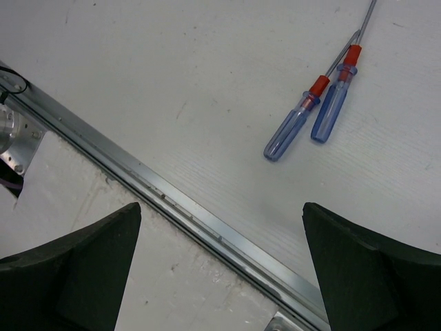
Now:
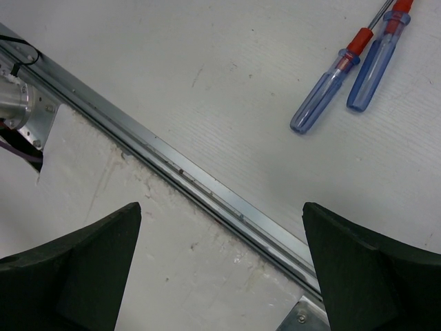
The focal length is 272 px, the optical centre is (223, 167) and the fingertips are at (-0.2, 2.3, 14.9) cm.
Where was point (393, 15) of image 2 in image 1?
[344, 67]
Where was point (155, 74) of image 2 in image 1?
[142, 107]
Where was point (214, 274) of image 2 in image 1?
[194, 294]
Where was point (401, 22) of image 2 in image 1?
[350, 72]
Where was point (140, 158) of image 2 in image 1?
[123, 184]
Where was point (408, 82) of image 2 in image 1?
[359, 120]
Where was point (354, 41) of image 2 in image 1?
[315, 85]
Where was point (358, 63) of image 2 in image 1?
[319, 102]
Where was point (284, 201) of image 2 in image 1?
[260, 222]
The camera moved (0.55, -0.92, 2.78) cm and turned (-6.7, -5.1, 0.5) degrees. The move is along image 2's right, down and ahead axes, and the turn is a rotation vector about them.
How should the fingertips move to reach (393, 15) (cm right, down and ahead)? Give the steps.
In image 1: (344, 67)
Lens distortion: small, but there's too little parallax to triangulate reliably
Estimated depth ≈ 21.5 cm
Right of the camera ≈ 13.6 cm
Down from the camera ≈ -12.2 cm
From the fingertips = (right, down, depth) − fingertips = (13.6, -12.2, 21.5) − (-0.2, 2.3, 14.9) = (13.8, -14.5, 6.6) cm
Would the fingertips close on that exact spot? no
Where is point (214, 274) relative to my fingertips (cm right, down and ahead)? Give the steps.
In image 1: (194, 294)
Lens distortion: small
Without the rotation = (194, 294) rotated by (6.7, 5.1, -0.5) degrees = (220, 257)
Disparity in y = 257 − 274 = -17 px
Pixels from centre = 257 − 167 = 90 px
Depth = (focal length × move down − pixels from centre × move ahead) / disparity = (272 × (-0.92) − 90 × 2.78) / (-17) = (-250.24 − 250.2) / (-17) = -500.44 / (-17) = 29.4 cm
Right of the camera = (x − centre x) × depth / focal length = (214 − 223) × 29.4 / 272 = -1.0 cm
Down from the camera = (y − centre y) × depth / focal length = (274 − 167) × 29.4 / 272 = 11.6 cm
From the fingertips = (right, down, depth) − fingertips = (-1.0, 11.6, 29.4) − (-0.2, 2.3, 14.9) = (-0.8, 9.3, 14.5) cm
Would the fingertips close on that exact spot? no
